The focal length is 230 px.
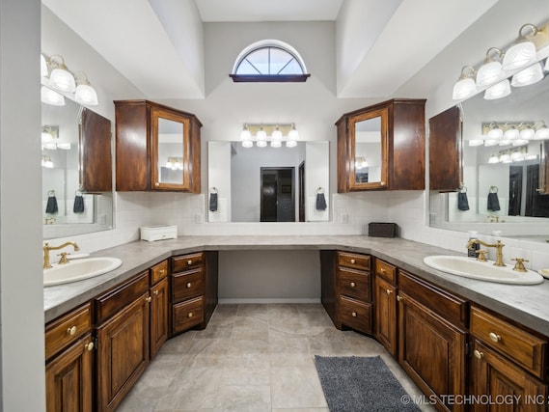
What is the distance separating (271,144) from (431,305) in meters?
2.18

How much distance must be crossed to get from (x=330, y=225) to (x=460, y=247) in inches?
49.9

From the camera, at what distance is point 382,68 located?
2.17 m

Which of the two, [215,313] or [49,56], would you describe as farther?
[215,313]

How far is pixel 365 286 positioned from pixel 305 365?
0.83 meters

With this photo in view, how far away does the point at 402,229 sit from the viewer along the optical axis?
2600 mm

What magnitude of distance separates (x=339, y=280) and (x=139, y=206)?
2.29 meters

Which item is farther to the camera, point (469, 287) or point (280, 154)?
point (280, 154)

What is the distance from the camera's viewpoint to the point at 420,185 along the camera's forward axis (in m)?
2.30

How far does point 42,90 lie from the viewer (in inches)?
55.9

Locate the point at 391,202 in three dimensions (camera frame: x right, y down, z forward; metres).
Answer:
(1.38, -0.05, 2.79)

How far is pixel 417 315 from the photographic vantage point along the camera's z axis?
5.02ft

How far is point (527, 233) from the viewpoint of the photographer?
1436mm

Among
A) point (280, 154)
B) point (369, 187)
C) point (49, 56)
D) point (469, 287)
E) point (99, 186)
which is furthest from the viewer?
point (280, 154)

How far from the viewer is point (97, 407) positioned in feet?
3.80

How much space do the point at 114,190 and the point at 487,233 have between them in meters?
3.15

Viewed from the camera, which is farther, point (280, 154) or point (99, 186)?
point (280, 154)

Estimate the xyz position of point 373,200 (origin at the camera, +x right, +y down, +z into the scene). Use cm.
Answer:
(121, -7, 286)

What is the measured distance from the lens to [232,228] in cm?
283

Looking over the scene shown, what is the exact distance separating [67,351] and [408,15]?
2621 mm

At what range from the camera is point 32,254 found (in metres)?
0.66

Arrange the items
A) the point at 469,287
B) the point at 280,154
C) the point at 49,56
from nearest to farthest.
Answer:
the point at 469,287, the point at 49,56, the point at 280,154

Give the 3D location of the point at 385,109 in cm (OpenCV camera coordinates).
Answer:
(109, -95, 231)
